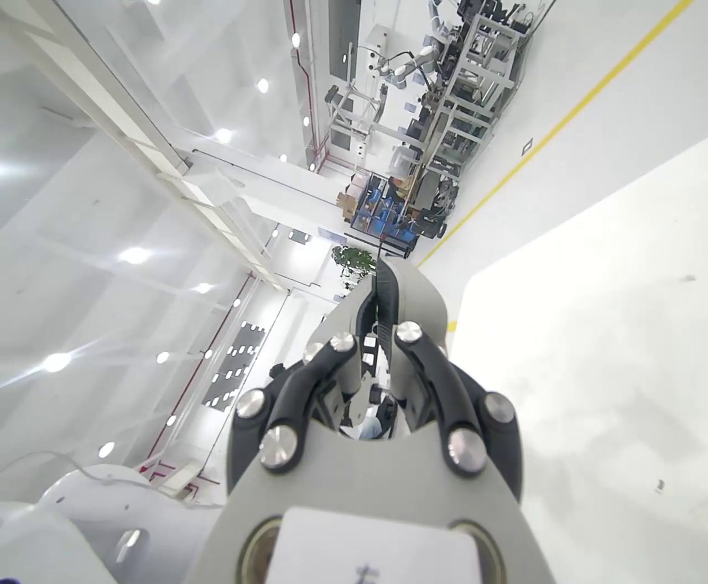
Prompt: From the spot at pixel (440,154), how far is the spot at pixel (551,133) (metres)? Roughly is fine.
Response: 2.25 metres.

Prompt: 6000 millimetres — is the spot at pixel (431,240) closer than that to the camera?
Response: Yes.

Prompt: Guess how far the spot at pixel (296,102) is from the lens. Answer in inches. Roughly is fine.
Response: 264 inches.

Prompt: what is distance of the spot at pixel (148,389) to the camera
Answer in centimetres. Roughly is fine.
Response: 554 centimetres.

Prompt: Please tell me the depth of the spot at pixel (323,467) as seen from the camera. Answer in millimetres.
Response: 58 millimetres.

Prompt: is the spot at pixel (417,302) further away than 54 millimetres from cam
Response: Yes.

